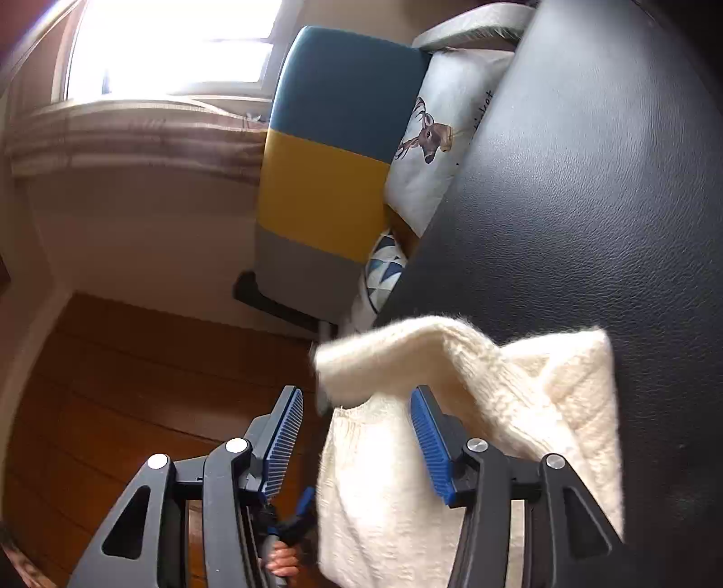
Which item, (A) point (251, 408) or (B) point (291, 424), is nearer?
(B) point (291, 424)

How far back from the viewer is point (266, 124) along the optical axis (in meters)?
0.77

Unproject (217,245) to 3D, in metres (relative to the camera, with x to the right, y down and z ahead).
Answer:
(-0.688, -0.336, 1.219)

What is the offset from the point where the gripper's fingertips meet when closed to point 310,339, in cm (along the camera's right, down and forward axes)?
(-29.2, 12.6, 161.7)

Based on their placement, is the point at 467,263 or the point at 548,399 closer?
the point at 548,399

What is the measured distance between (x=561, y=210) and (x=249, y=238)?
1.29 metres

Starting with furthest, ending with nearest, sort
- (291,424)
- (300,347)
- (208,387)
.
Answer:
(300,347) > (208,387) > (291,424)

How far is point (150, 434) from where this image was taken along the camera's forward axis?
3.490 ft

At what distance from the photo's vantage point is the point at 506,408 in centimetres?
11.4

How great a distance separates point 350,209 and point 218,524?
2.852 feet

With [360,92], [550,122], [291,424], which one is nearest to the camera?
[291,424]

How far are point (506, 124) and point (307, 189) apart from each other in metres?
0.72

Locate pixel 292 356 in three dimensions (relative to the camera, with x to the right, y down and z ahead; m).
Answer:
(-0.389, 0.259, 1.639)

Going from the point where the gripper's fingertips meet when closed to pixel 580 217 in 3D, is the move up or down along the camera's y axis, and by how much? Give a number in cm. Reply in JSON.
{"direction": "up", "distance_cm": 9.0}

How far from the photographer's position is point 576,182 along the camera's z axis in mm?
110

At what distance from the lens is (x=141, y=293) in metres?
1.36

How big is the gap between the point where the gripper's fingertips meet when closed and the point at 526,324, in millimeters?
111

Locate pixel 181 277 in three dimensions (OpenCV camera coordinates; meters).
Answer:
(-0.982, -0.202, 1.326)

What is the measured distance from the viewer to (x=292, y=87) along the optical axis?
57.2 centimetres

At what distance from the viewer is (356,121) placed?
24.56 inches

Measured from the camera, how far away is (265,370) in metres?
1.53

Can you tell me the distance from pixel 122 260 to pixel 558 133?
1.84 meters

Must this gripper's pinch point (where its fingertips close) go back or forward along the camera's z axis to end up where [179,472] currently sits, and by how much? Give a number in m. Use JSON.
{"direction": "back", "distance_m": 0.071}

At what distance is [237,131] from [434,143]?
2.242 feet

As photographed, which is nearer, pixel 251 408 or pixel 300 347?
pixel 251 408

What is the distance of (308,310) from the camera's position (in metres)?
1.21

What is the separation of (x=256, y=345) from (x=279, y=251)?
2.664 feet
